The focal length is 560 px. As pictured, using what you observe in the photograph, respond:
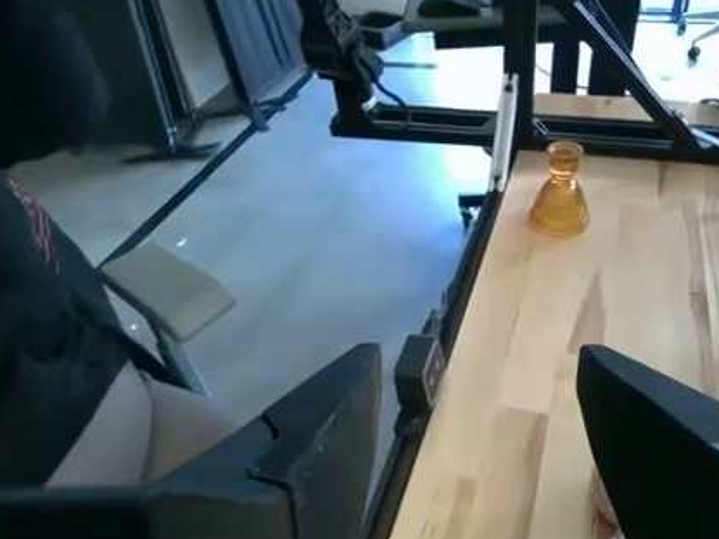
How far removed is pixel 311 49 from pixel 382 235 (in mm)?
1376

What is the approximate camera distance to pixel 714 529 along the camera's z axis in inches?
2.34

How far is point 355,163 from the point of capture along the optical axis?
260.5 cm

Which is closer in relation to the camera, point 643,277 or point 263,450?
point 263,450

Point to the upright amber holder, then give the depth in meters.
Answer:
(559, 190), 0.601 meters

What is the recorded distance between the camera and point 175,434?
71.0 centimetres

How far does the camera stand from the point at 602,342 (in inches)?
19.24

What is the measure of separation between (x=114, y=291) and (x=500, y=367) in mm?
581

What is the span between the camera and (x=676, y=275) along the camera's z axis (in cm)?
53.3

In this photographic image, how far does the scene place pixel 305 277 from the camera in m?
2.039

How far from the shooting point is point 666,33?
3175mm

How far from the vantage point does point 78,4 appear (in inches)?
96.33

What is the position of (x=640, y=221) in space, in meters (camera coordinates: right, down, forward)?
(0.321, -0.055, 0.605)

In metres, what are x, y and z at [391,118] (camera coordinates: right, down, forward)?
(0.051, -0.232, 0.860)

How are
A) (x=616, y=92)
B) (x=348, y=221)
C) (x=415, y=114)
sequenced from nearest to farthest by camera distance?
(x=415, y=114) → (x=616, y=92) → (x=348, y=221)

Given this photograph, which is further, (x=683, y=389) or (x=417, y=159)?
(x=417, y=159)

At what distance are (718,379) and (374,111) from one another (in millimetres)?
603

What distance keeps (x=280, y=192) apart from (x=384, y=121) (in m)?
1.703
